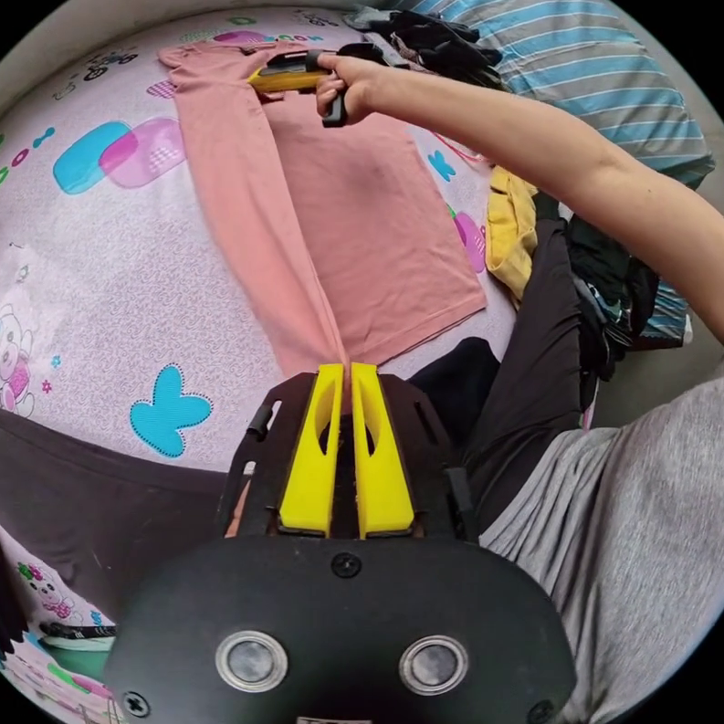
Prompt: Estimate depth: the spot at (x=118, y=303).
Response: approximately 8 inches

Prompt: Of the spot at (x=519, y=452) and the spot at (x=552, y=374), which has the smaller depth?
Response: the spot at (x=519, y=452)

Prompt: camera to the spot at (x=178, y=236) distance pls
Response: approximately 9 inches

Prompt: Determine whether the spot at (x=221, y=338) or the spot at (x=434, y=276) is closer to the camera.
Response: the spot at (x=221, y=338)

